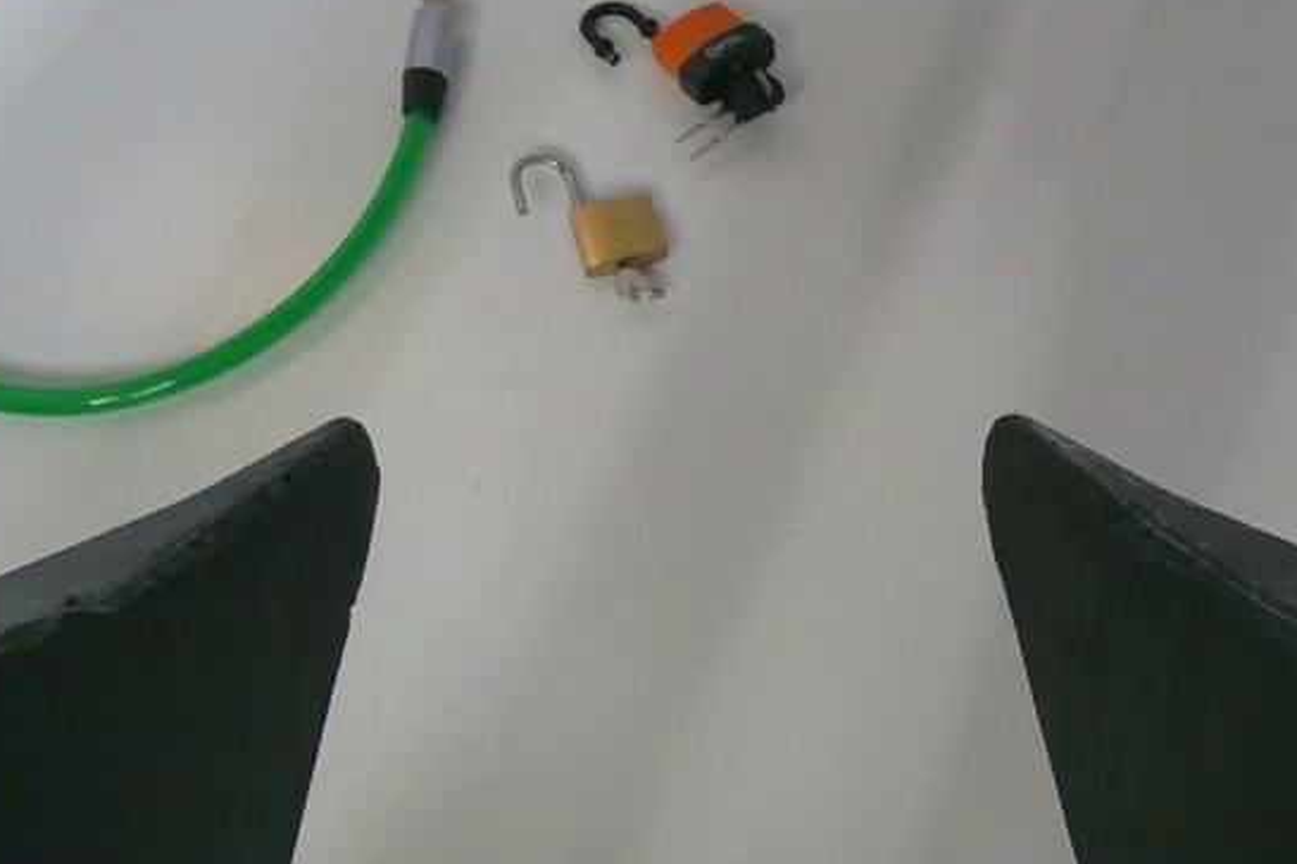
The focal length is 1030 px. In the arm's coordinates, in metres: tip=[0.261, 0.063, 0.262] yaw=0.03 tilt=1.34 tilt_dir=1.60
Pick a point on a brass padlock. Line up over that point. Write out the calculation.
Brass padlock: pixel (617, 232)
Spot straight below the gripper: (676, 667)
Offset right in the image ~ -0.026 m
Offset up in the image ~ 0.178 m
Image right, in the arm's axes = (cos(yaw), sin(yaw)) = (cos(0.03), sin(0.03)) = (1.000, 0.030)
Image up, in the arm's axes = (-sin(yaw), cos(yaw)) = (-0.030, 1.000)
Move = offset right * image right + offset up * image up = -0.026 * (1.000, 0.030) + 0.178 * (-0.030, 1.000) = (-0.031, 0.177) m
New position = tip + move = (0.261, 0.063) + (-0.031, 0.177) = (0.230, 0.240) m
Length of the move = sqrt((-0.031)**2 + 0.177**2) = 0.180 m
Lined up before the move (within 0.02 m)? 0.180 >= 0.02, so no
